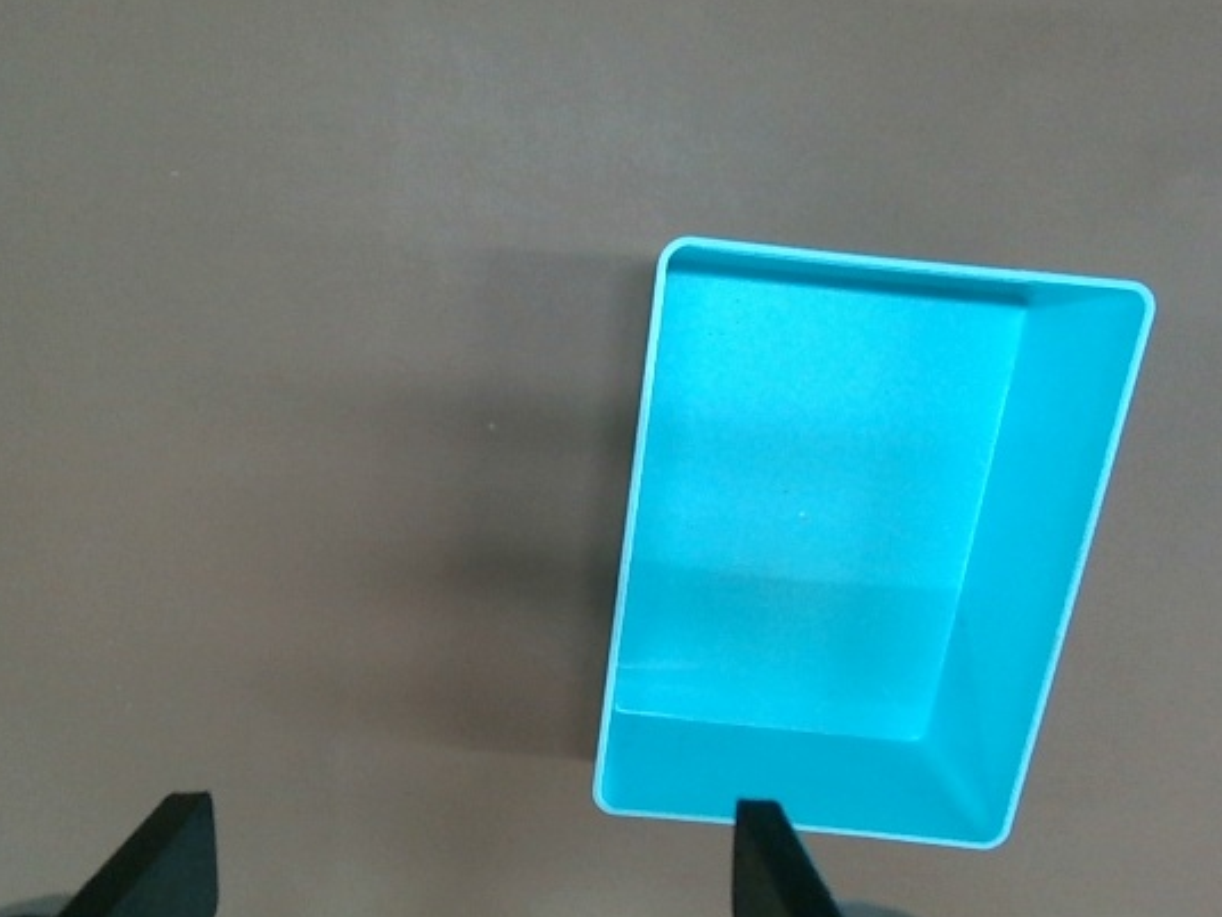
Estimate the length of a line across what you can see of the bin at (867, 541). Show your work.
Real size ≈ 25.1 cm
Edges: (627, 517), (1079, 574)
Size in pixels = √((1079 - 627)² + (574 - 517)²) = 456 px
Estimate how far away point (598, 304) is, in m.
0.528
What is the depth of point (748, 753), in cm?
56.8
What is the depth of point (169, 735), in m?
0.615
